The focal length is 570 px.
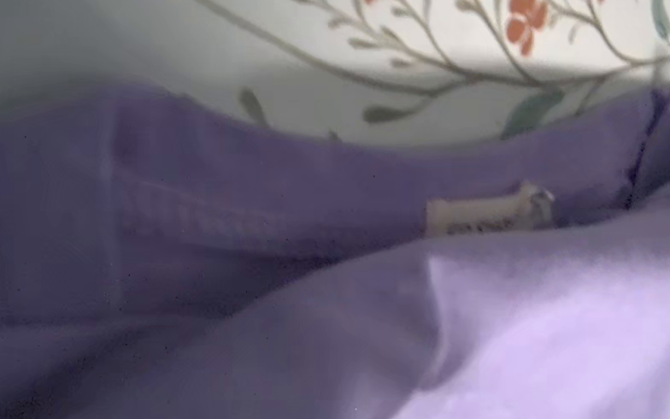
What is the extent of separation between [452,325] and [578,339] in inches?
1.80

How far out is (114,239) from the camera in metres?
0.078

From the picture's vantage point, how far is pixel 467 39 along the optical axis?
0.386ft

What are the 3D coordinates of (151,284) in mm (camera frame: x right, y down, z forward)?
(-25, 10, 84)

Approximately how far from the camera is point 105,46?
7.6 centimetres

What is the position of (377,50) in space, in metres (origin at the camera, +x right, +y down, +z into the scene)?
(0.008, -0.027, 0.103)

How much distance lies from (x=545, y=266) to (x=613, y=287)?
0.024 m

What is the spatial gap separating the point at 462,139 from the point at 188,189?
0.064 m

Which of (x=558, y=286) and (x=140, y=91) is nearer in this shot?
(x=140, y=91)

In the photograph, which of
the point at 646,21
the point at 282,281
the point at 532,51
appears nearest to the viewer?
the point at 282,281

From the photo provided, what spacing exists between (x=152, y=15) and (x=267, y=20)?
1.8 centimetres

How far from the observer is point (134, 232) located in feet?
0.268

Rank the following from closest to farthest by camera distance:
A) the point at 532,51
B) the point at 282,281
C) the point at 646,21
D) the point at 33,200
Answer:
the point at 33,200, the point at 282,281, the point at 532,51, the point at 646,21

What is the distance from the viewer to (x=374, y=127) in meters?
0.107

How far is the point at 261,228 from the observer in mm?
93

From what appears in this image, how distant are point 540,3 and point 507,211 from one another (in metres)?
0.047

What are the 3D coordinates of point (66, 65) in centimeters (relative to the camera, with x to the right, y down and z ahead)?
(-3.2, -1.6, 7.4)

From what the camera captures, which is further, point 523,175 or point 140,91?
point 523,175

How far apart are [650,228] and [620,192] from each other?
3.4cm

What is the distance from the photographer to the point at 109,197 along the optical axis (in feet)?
0.252

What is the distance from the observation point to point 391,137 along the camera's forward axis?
110 mm

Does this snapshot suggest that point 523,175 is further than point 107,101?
Yes

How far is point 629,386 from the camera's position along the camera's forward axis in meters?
0.150
